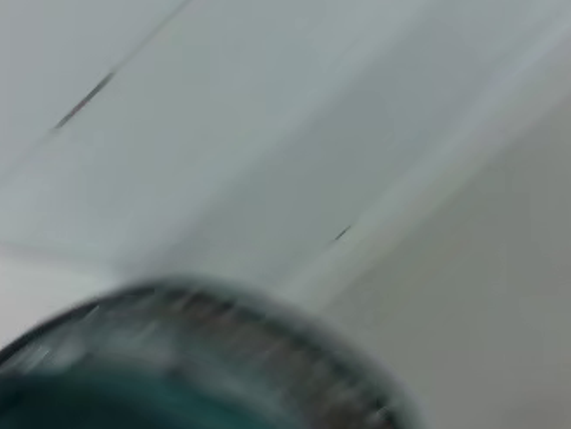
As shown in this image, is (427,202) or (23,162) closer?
(23,162)

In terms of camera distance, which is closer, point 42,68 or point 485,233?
point 42,68

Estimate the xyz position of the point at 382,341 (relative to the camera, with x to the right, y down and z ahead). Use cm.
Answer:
(13.3, 17.3, 144.8)

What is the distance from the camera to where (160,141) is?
2.401 ft

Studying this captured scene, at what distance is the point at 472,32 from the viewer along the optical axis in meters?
0.956

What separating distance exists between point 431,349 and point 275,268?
1.148ft

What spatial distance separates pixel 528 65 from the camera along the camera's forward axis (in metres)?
1.172

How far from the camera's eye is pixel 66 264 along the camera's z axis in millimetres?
744

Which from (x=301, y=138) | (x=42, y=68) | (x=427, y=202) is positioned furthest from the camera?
(x=427, y=202)

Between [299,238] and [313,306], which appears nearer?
[299,238]

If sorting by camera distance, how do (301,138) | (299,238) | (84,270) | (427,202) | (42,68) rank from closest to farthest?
(42,68) → (84,270) → (301,138) → (299,238) → (427,202)

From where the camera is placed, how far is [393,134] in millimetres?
1057

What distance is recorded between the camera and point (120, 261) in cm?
85.3

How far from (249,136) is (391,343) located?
68.5 centimetres

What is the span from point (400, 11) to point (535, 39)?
1.107 ft

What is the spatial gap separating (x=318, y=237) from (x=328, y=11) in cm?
48.9

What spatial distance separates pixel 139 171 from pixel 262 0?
6.47 inches

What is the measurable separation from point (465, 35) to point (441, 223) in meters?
0.528

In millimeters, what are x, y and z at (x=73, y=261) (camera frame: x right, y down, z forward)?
(-152, 34, 757)

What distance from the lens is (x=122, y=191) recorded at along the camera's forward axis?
761 millimetres

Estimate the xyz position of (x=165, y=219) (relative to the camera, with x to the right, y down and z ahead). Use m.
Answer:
(-0.098, 0.004, 0.861)

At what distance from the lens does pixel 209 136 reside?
778 millimetres

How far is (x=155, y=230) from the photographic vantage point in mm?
866
